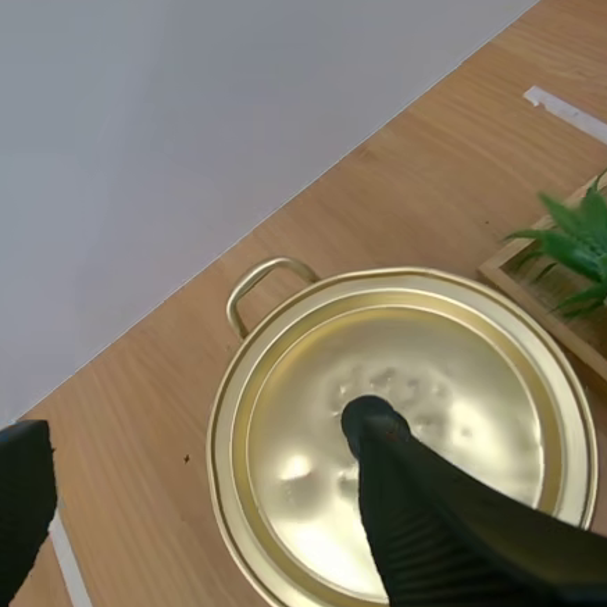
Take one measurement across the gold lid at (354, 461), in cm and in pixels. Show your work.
Physical span ≈ 17.1 cm
Opposite edges: (224, 538), (555, 344)
Span in the image = sqrt((555 - 224)^2 + (538 - 344)^2) = 384 px
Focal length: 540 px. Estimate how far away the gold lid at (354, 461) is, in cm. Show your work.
Distance from the camera = focal length * physical span / span in the image = 540 * 17.1 / 384 = 24.0 cm
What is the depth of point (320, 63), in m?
0.341
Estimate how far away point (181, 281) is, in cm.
41.3
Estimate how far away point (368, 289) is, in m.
0.275
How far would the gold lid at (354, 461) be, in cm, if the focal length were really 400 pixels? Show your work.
Distance from the camera = focal length * physical span / span in the image = 400 * 17.1 / 384 = 17.8 cm
